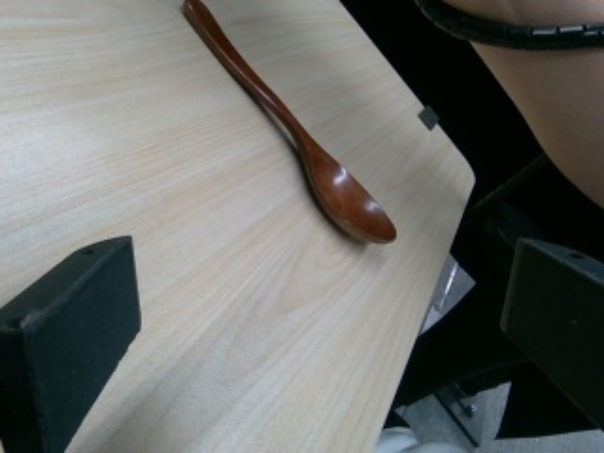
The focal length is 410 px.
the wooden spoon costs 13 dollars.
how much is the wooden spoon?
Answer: 13 dollars
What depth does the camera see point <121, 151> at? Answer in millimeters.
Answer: Judging by eye, point <121, 151> is 160 millimetres from the camera.
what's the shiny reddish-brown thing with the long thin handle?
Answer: a wooden spoon
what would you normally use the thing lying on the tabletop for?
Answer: it's normally used for scooping up, stirring or eating food.
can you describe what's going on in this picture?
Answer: a glossy reddish-brown wooden spoon is lying on a pale wood-grain tabletop, with dark gripper jaws at the left and right edges. past the table's edge there's part of someone's bare skin with a black band near it, and some of the floor shows below.
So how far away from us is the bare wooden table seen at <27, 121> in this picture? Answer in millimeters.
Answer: The distance from the camera to the bare wooden table seen at <27, 121> is 140 millimetres.
